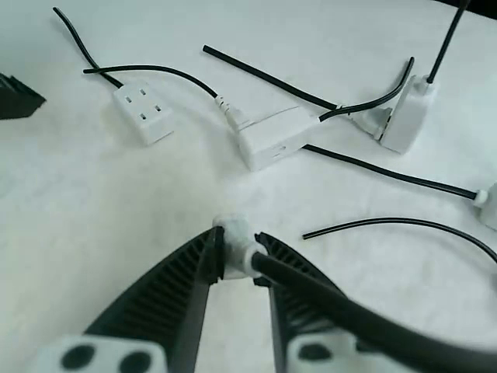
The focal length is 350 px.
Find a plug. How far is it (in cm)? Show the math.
Pixel: (151, 116)
Edge pixels: (130, 122), (160, 99)
Size in pixels = sqrt((160 - 130)^2 + (122 - 99)^2) = 38 px
Real size: about 2.9 cm
Depth = focal length * real size / size in pixels = 350 * 2.9 / 38 = 26.7 cm
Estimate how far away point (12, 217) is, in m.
0.239
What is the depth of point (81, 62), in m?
0.319
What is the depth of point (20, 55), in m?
0.327
